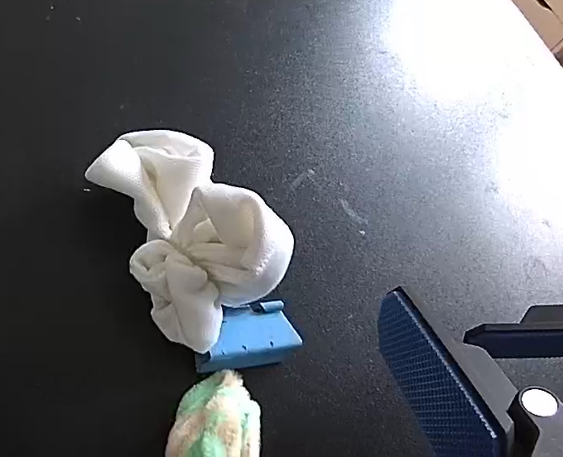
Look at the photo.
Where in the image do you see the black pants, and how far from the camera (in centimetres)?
not in this picture
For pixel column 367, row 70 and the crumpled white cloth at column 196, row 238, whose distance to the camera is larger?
pixel column 367, row 70
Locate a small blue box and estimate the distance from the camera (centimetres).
column 250, row 337, 15.5 cm
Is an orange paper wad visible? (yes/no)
no
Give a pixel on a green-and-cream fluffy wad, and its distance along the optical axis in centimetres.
column 214, row 430, 13.4 cm
